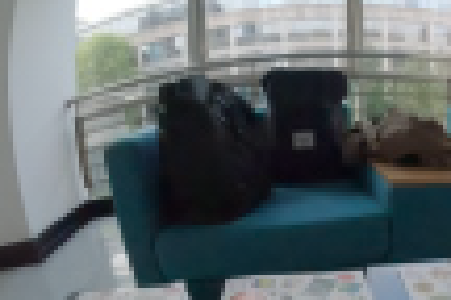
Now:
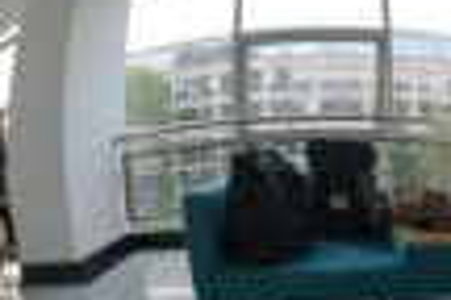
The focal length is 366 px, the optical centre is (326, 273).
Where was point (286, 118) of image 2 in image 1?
[247, 62]
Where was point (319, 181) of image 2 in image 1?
[279, 116]
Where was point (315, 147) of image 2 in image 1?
[273, 78]
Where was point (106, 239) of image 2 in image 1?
[62, 210]
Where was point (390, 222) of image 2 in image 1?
[369, 160]
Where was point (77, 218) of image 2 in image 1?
[29, 193]
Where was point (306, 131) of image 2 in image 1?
[268, 70]
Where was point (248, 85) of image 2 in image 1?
[208, 34]
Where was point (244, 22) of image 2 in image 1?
out of view
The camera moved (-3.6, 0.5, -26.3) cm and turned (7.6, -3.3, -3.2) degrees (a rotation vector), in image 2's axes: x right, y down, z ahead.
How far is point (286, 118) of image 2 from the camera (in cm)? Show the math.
Same point in image 1: (247, 62)
Lens distortion: too large to triangulate
Depth by eye ~ 292.9 cm
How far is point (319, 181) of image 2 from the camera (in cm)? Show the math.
Same point in image 1: (279, 116)
Lens distortion: too large to triangulate
Depth by eye ~ 150.6 cm
